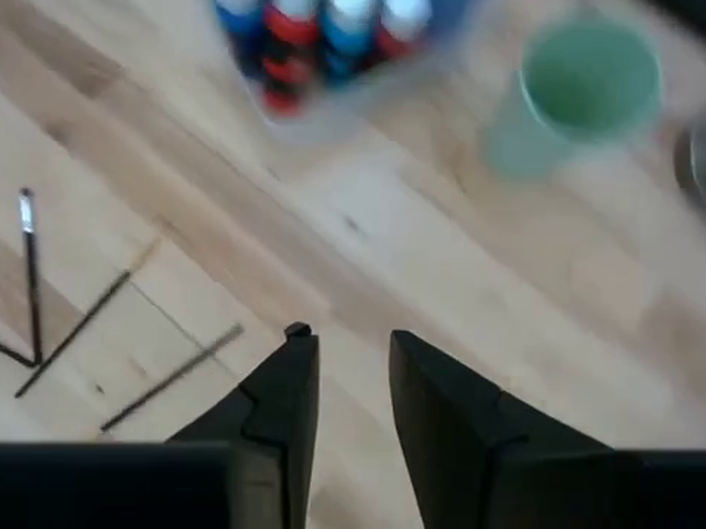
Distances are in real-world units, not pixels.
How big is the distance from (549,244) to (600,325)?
71 millimetres

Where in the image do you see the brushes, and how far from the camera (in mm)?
(31, 294), 355 mm

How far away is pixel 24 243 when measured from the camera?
1.186 feet

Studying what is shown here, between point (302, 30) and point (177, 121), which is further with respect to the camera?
point (177, 121)

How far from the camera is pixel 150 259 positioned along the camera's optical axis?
36.5cm

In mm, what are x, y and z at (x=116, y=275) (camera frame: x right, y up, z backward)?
(-186, -9, -362)

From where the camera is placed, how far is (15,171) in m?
0.368

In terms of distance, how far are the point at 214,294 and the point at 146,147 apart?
133 mm

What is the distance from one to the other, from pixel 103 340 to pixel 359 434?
8.23 inches

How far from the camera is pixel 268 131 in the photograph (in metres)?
0.382

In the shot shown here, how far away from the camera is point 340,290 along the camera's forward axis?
37.0cm

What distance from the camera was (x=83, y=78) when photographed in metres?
0.380

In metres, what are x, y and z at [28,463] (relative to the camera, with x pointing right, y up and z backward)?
(-0.024, -0.015, -0.034)

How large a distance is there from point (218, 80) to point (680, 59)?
371 mm

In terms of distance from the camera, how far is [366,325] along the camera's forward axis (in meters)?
0.367

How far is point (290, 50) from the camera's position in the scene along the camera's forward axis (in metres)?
0.328

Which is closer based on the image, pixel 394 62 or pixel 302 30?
pixel 302 30
